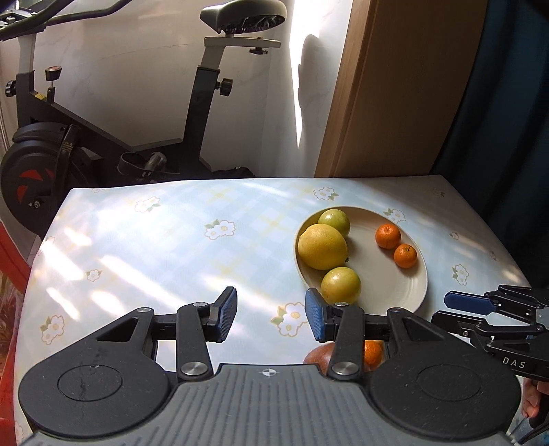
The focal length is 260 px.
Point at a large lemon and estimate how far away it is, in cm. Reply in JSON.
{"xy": [321, 246], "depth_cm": 29.1}
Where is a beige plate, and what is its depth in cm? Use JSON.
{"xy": [389, 285], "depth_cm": 32.0}
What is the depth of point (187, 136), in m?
0.691
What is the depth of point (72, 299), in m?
0.246
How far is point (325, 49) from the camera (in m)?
0.446
